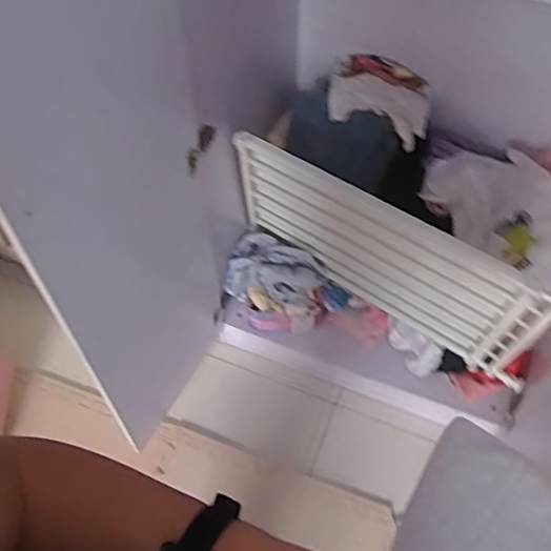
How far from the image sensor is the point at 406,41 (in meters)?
1.453

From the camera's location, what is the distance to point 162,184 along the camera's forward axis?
3.439ft

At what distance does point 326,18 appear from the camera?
139.1 cm

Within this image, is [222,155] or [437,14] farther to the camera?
[437,14]

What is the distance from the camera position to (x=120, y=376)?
4.171 ft

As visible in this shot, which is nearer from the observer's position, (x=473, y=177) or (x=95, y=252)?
(x=95, y=252)

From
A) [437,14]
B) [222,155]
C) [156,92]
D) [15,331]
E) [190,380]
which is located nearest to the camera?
[156,92]

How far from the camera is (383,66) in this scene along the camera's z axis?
1.401 m

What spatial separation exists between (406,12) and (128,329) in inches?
38.93

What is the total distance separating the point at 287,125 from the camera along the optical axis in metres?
1.413

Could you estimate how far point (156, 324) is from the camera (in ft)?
4.200

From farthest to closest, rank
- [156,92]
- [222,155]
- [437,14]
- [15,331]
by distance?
[15,331], [437,14], [222,155], [156,92]

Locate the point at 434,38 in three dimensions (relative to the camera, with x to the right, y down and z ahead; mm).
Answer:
(394, -586, 1443)

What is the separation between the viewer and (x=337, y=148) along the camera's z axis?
4.462 ft

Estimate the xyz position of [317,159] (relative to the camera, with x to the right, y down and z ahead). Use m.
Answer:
(0.098, -0.275, 1.383)

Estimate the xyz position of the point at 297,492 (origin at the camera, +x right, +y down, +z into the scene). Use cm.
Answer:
(5.2, 52.6, 141.3)

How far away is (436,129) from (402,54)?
21.0 centimetres

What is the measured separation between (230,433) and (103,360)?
22.44 inches

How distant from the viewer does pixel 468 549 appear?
35.4 centimetres

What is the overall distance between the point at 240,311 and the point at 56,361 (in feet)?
1.726

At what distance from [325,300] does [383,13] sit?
2.382 ft

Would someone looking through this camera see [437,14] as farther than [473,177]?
Yes

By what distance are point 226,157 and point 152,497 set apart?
88.3 centimetres
